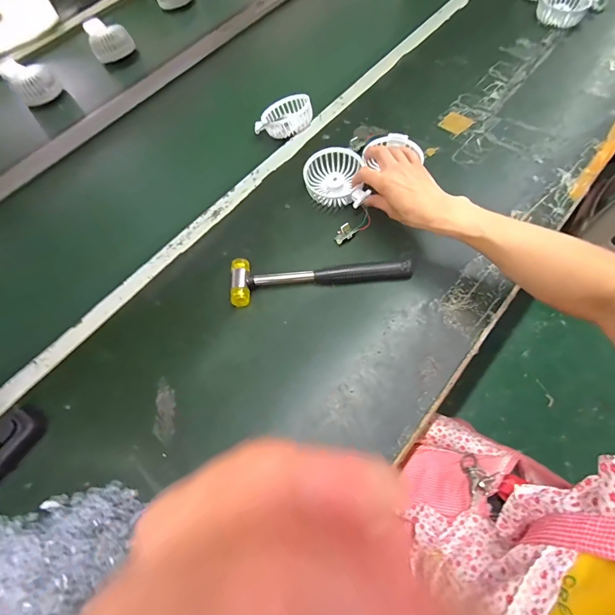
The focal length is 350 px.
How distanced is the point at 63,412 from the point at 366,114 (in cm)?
63.2

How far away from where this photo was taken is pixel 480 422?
0.974 meters

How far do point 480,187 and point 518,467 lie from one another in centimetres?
40.1

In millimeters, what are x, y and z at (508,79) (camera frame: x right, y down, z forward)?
(359, -405, 620)

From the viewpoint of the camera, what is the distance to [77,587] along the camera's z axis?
1.089 ft

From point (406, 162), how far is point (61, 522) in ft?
1.864

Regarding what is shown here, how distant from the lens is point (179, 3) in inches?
35.74

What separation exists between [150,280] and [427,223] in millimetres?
381

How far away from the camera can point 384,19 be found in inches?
40.04

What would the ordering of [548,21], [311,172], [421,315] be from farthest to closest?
[548,21] > [311,172] > [421,315]

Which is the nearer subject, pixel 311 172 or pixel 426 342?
pixel 426 342

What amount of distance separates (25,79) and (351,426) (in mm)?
962

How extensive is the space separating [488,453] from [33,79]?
1.092 meters

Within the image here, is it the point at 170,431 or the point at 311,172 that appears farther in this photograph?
the point at 311,172

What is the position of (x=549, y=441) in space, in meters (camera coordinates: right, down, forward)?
(0.684, 0.377, 0.920)

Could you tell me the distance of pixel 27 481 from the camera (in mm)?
388

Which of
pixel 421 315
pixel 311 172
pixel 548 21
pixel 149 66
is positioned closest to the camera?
pixel 421 315

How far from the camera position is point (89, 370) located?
43.8cm

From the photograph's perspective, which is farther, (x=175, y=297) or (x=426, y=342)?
(x=175, y=297)

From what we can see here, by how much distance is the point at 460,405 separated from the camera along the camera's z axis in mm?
1006

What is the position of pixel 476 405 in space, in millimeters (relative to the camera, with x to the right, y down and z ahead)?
(508, 297, 998)

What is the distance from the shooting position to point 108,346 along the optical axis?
17.78 inches

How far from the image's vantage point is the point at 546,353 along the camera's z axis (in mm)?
1008
